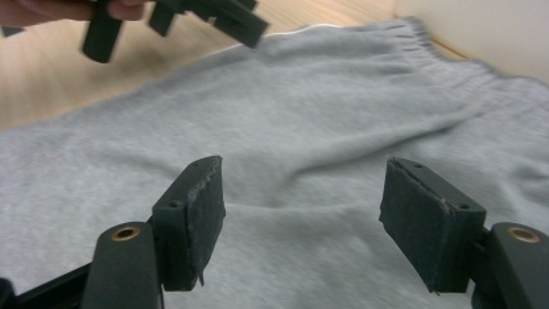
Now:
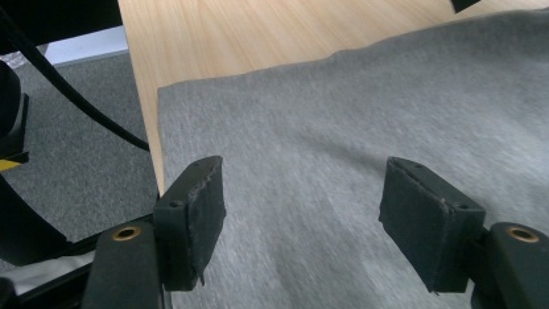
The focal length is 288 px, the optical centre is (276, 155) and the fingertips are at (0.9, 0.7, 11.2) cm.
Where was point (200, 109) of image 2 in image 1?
[21, 147]
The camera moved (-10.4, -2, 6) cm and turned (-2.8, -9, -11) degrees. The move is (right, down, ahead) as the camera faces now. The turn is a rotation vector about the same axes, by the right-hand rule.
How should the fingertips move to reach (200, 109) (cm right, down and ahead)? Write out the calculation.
Match in image 1: (21, 147)
Lens distortion: small
Corrected for the turn = (21, 147) rotated by (2.8, 9, 11) degrees = (98, 95)
Shift in x = 98 - 200 = -102 px
Pixels from centre = 98 - 276 = -178 px
Depth = (focal length * move right - pixels from centre * move ahead) / shift = (288 * (-10.4) - (-178) * 6) / (-102) = (-2995.2 - (-1068)) / (-102) = -1927.2 / (-102) = 18.9 cm
Right of the camera = (x - centre x) * depth / focal length = (200 - 276) * 18.9 / 288 = -5.0 cm
Down from the camera = (y - centre y) * depth / focal length = (109 - 155) * 18.9 / 288 = -3.0 cm
Offset = (right, down, depth) - fingertips = (-5.0, -3.0, 18.9) - (0.9, 0.7, 11.2) = (-5.9, -3.7, 7.7) cm
Between the fingers? no
